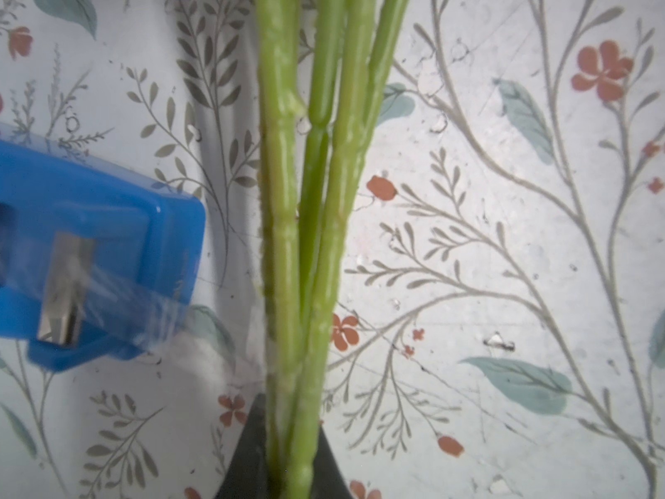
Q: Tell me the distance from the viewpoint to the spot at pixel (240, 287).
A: 10.1 centimetres
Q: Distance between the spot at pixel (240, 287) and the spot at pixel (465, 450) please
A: 9.5 centimetres
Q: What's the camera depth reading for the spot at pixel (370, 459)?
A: 10.6 centimetres
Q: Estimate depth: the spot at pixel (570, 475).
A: 10.5 centimetres
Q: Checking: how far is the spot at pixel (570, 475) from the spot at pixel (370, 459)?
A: 6.3 centimetres
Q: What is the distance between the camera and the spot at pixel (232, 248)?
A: 9.9 centimetres
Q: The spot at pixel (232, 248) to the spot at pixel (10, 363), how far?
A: 10.8 centimetres
